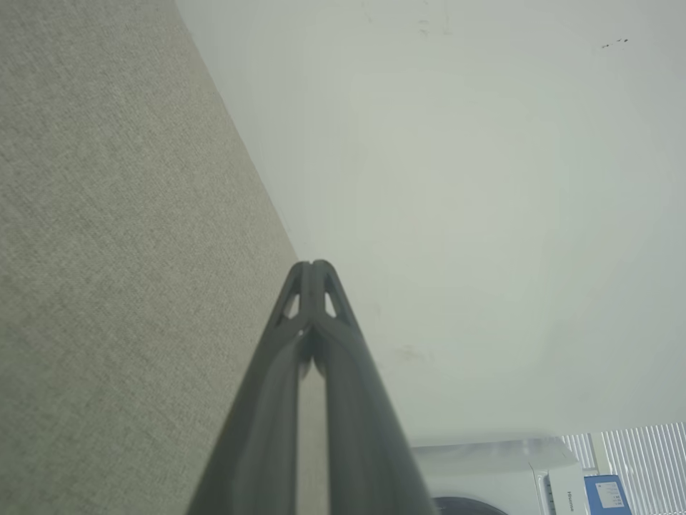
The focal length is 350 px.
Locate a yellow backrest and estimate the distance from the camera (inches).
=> The camera can't see the yellow backrest from here.
How far does the surface at (234, 55) sit from the surface at (396, 119)?
=> around 11 in
How far away from the viewer does the white appliance sit?
=> around 41 in
whats closer to the camera the surface at (234, 351) or the surface at (628, 307)
=> the surface at (234, 351)
